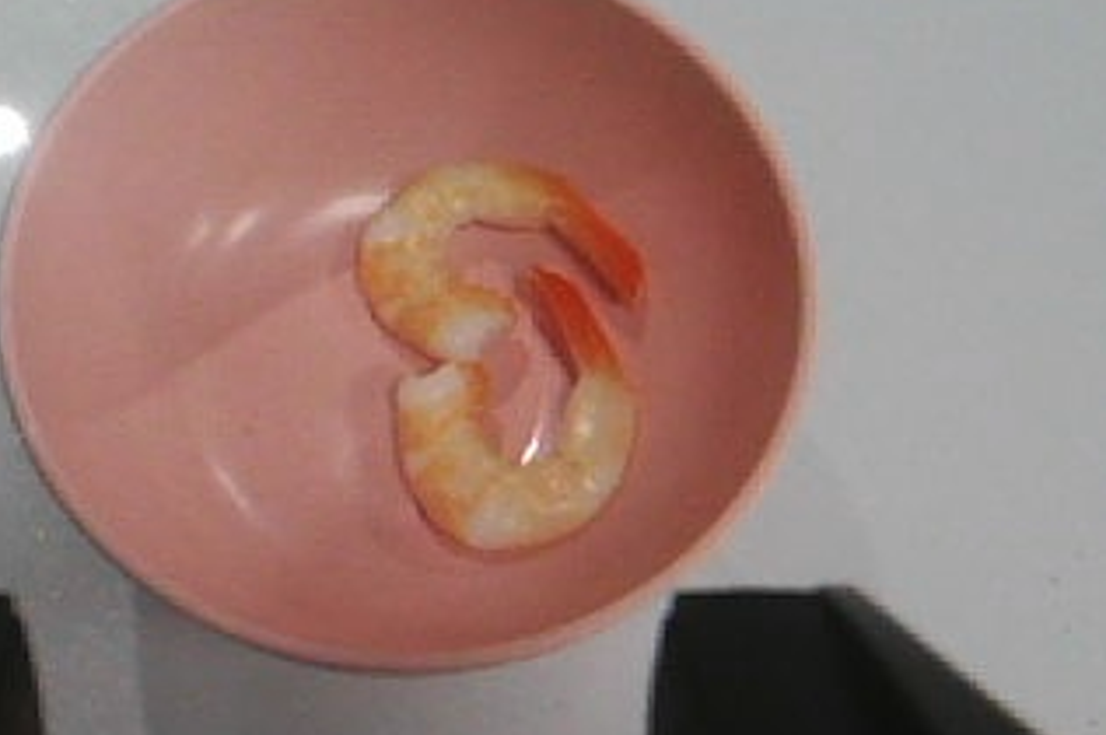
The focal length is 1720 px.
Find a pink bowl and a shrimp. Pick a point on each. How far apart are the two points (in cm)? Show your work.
Pink bowl: at (201, 369), depth ≈ 33.0 cm
Shrimp: at (491, 498), depth ≈ 31.3 cm
Gap across the image ≈ 5.8 cm
Depth gap = 33.0 - 31.3 = 1.7 cm
Distance = √(gap across the image² + depth gap²) = √(5.8² + 1.7²) = 6.0 cm
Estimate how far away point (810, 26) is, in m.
0.374
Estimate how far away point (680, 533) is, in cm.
27.4
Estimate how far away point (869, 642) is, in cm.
9.9
